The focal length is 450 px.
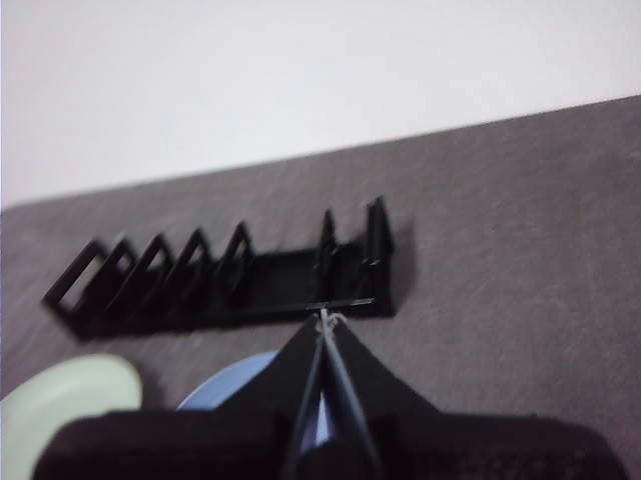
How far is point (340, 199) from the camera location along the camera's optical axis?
68.5cm

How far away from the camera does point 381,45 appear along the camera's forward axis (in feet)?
2.332

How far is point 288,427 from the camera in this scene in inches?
2.82

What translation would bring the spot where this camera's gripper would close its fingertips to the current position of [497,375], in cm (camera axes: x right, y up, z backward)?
(14.4, -8.9, -26.7)

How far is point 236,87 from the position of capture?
790 mm

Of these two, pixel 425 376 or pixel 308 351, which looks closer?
pixel 308 351

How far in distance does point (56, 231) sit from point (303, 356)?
90.6 centimetres

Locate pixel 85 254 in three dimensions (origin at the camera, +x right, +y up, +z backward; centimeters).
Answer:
(-32.0, -2.1, -59.9)

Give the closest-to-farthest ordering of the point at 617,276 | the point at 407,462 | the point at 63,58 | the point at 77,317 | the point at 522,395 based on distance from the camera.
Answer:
1. the point at 407,462
2. the point at 522,395
3. the point at 617,276
4. the point at 77,317
5. the point at 63,58

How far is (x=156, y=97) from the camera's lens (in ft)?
2.699

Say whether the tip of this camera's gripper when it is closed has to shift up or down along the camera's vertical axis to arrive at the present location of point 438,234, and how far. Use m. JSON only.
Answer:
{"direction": "up", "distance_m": 0.035}

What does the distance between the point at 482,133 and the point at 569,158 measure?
152 millimetres

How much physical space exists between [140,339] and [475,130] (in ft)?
1.925

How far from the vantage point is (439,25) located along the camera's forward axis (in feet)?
2.231

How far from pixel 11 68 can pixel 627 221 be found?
3.287ft

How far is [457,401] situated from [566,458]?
356 millimetres

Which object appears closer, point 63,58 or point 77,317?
point 77,317

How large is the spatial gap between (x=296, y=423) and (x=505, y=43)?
2.402 ft

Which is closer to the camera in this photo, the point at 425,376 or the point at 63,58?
the point at 425,376

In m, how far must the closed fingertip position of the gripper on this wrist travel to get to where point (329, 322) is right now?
0.007

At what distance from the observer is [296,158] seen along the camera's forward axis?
83.6 centimetres

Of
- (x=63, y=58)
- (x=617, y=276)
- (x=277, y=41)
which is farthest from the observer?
(x=63, y=58)

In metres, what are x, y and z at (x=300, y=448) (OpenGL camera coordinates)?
(-0.005, -0.040, -0.087)

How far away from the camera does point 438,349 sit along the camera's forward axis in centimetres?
42.7

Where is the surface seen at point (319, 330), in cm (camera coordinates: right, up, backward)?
(-0.2, -2.4, -11.5)

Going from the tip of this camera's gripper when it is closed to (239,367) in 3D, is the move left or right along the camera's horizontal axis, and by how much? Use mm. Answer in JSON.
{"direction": "left", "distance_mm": 89}

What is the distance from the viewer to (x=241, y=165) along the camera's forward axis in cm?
87.5
